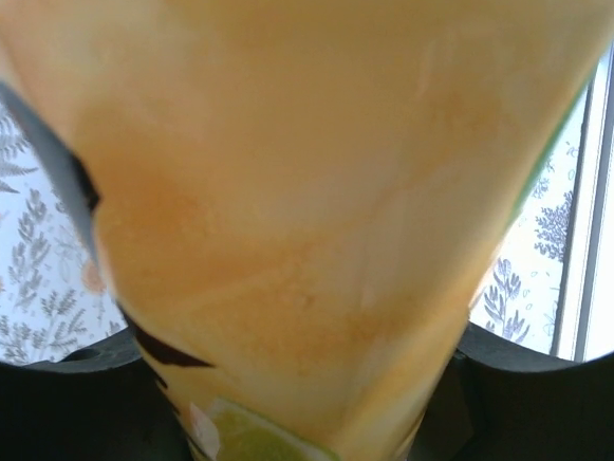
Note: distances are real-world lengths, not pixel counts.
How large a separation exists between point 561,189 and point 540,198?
0.017 meters

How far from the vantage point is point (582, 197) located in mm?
310

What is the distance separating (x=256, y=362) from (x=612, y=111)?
36.1cm

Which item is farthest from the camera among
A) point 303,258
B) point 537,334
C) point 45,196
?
point 45,196

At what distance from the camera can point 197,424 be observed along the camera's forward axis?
0.252 ft

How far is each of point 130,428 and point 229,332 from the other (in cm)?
2.5

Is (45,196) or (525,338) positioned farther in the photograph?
(45,196)

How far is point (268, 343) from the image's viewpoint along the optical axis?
0.062m

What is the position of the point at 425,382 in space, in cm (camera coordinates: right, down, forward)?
(2.2, 2.8, 7.6)

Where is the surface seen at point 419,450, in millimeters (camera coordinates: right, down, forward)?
(25, 50, 94)

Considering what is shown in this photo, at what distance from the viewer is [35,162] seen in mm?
373

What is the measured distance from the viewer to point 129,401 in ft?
0.218

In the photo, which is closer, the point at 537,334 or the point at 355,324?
the point at 355,324

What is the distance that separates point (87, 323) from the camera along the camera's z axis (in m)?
0.358

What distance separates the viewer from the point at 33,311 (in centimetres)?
36.6

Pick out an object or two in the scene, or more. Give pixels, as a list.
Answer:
- juice bottle (310, 183)

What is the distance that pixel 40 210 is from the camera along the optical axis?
1.214 ft

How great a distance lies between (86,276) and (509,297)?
1.152 ft
